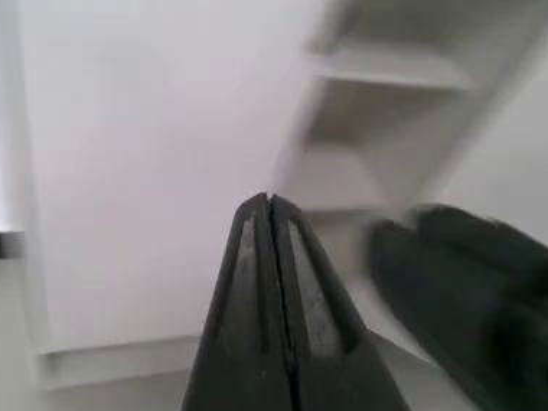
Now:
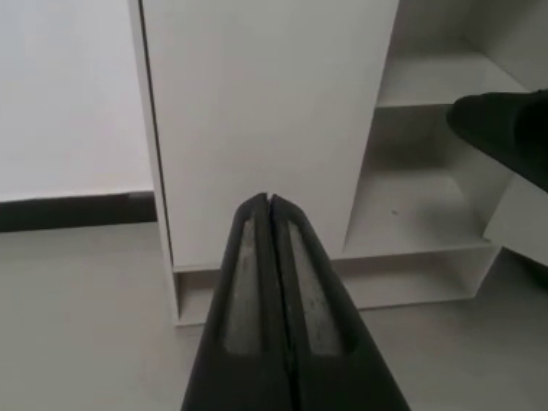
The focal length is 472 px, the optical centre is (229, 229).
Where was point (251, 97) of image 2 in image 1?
[91, 320]
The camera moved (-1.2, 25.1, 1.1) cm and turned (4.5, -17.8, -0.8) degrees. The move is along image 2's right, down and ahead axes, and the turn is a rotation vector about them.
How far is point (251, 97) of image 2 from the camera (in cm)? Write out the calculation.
Match in image 1: (91, 320)
Lens distortion: small
With the camera's turn undone = (91, 320) rotated by (-4.5, 17.8, 0.8) degrees = (239, 354)
Parallax in y = 354 - 97 = 257 px
Pixels from centre = 354 - 229 = 125 px
Depth = (focal length × move down - pixels from centre × move ahead) / parallax = (472 × 25.1 - 125 × 1.1) / 257 = (11847.2 - 137.5) / 257 = 11709.7 / 257 = 45.6 cm
